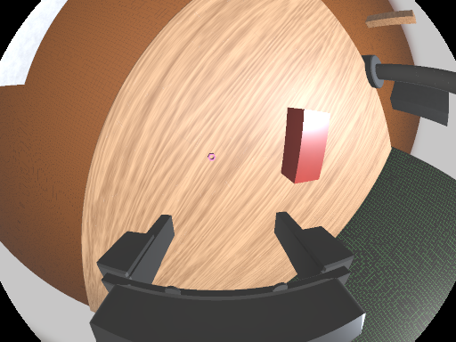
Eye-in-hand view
Aim at the block at (305, 144) image vertical direction = Up.
Aim at point (206, 257) image vertical direction = Down.
Aim at point (361, 103) image vertical direction = Up.
